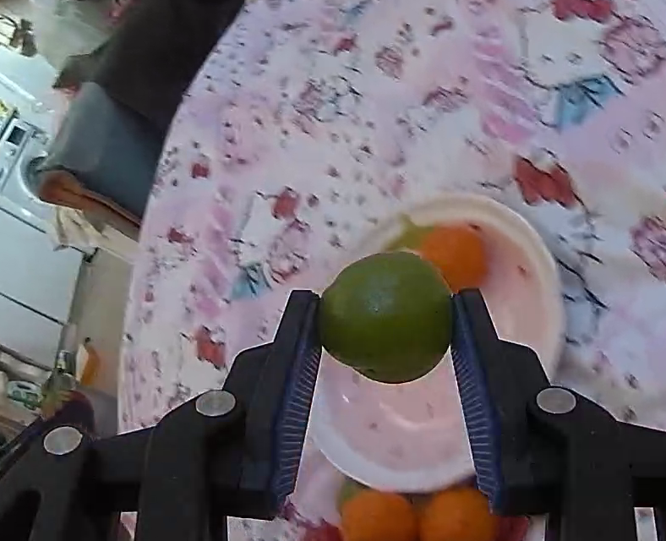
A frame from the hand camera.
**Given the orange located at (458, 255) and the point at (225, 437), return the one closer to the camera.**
the point at (225, 437)

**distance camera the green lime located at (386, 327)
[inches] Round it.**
5 inches

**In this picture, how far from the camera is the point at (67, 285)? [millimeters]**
2624 millimeters

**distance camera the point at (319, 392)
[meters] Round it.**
0.37 meters

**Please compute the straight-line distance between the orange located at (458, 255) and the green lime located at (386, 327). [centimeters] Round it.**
21 centimeters

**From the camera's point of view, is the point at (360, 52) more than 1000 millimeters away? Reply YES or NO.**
NO

